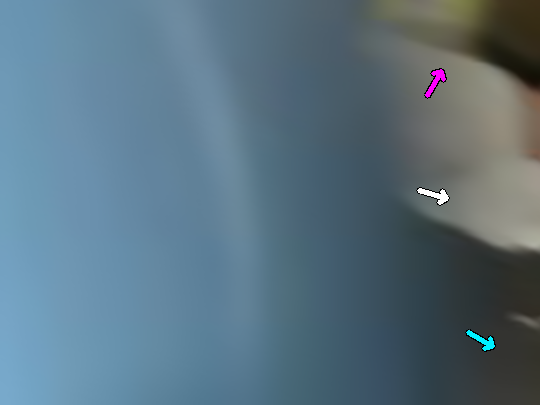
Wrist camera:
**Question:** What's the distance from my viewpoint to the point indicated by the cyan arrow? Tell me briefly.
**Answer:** About 36.1 centimeters from the camera.

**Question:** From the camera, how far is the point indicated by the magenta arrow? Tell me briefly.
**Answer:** 36.5 centimeters, roughly.

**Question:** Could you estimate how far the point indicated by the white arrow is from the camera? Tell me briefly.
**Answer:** Maybe 36.8 centimeters.

